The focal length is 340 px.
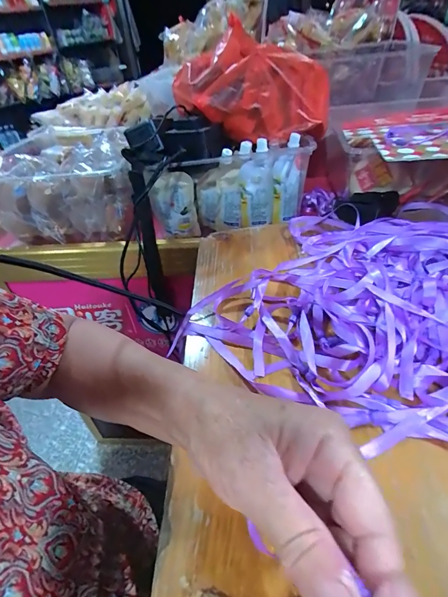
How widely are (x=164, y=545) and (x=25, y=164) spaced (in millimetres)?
658

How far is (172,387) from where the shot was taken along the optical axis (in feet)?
0.691

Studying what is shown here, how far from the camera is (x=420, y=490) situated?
8.90 inches

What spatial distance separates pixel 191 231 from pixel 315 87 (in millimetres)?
305

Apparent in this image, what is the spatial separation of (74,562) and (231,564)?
131 millimetres

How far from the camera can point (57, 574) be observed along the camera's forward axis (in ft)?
0.787

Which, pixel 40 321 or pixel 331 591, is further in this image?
pixel 40 321

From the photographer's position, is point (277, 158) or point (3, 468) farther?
point (277, 158)

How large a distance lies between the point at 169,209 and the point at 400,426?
18.68 inches

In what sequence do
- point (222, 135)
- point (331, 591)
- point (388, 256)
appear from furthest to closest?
point (222, 135) > point (388, 256) > point (331, 591)

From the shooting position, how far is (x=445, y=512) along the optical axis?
215mm

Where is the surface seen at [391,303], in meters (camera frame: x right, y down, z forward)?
(0.155, 0.004, 0.316)

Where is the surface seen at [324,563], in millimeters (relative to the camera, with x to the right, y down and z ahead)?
(37, 97, 125)

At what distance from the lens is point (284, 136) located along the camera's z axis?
1.807 feet

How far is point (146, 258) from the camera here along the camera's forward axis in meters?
0.596

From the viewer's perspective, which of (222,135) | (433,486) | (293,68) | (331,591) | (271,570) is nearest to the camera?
(331,591)

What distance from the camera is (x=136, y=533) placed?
13.61 inches

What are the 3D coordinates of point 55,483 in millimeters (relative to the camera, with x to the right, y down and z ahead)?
(-126, 138, 254)

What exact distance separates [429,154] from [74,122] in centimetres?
76.8

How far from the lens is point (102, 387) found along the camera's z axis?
266mm

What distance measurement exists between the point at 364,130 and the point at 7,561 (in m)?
0.678

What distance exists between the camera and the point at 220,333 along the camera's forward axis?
14.23 inches
